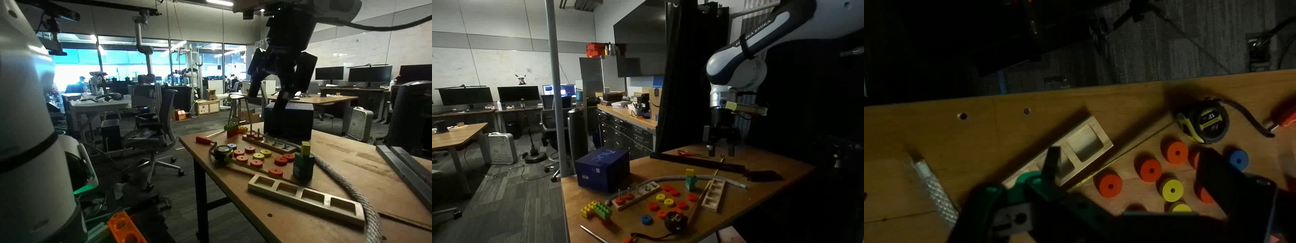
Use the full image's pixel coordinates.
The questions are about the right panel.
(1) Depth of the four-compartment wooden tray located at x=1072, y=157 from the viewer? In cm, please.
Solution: 35.6 centimeters
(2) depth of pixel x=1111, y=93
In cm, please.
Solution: 37.1 centimeters
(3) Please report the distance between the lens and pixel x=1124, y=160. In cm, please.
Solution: 38.3 centimeters
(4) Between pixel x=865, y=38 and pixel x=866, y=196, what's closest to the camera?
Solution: pixel x=866, y=196
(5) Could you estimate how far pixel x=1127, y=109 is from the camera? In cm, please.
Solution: 37.7 centimeters
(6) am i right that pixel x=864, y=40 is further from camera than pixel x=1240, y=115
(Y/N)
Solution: Y
